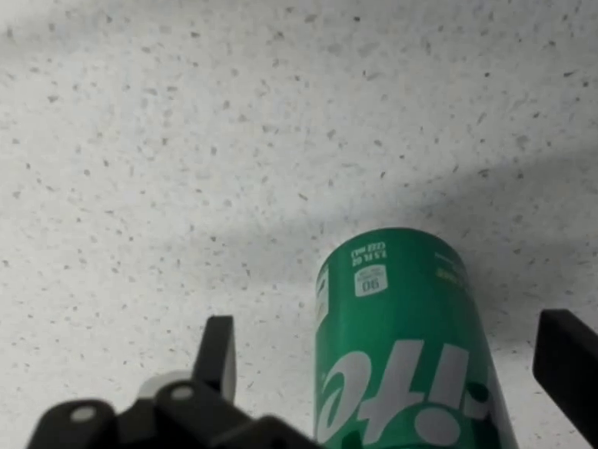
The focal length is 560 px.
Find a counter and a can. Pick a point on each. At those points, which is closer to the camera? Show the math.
Counter: pixel (52, 191), depth: about 21.3 cm
Can: pixel (402, 311), depth: about 17.8 cm
Comparison: 17.8 < 21.3
Closer to the camera: can
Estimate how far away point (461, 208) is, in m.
0.204
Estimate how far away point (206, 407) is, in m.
0.111
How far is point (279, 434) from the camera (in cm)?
9.6
